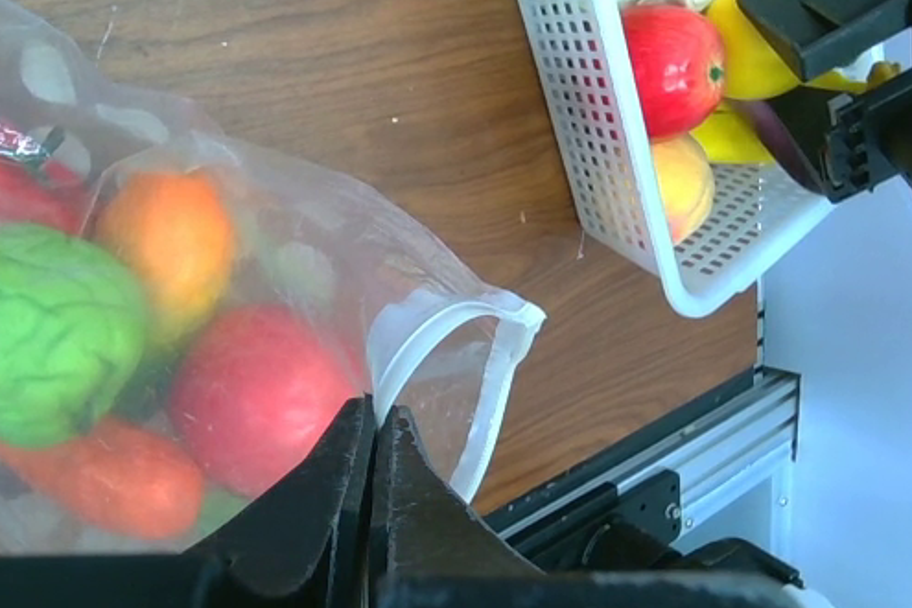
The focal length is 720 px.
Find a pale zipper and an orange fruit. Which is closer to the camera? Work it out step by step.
Pale zipper: at (415, 341), depth ≈ 13.7 cm
Orange fruit: at (170, 234), depth ≈ 26.3 cm
Compare the depths: 13.7 < 26.3
Closer: pale zipper
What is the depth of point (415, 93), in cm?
41.7
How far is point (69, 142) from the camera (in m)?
0.312
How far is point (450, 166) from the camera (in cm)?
44.1
